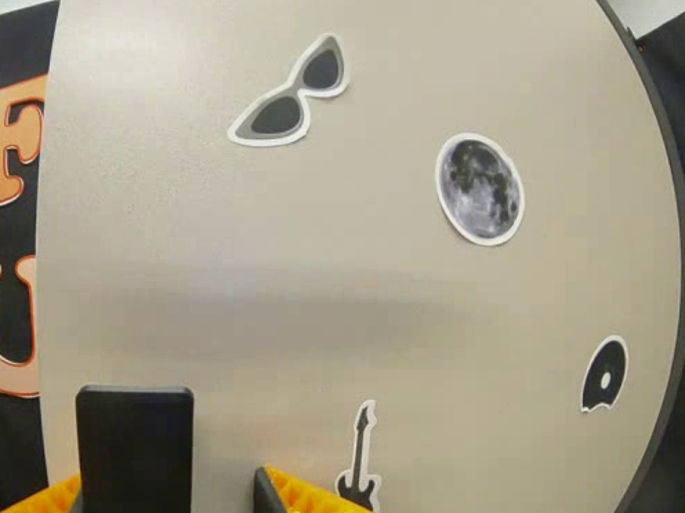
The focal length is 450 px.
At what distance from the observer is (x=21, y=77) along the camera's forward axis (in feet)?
2.212

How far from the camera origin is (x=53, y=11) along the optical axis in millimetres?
698

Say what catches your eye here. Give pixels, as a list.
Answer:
- shoe cabinet door (374, 270)

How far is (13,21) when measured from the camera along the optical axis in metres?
0.685

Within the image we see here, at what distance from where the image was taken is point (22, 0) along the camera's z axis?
0.723 m

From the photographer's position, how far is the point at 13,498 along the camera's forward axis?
0.592 metres

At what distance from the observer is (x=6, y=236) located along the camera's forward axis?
64.6 centimetres
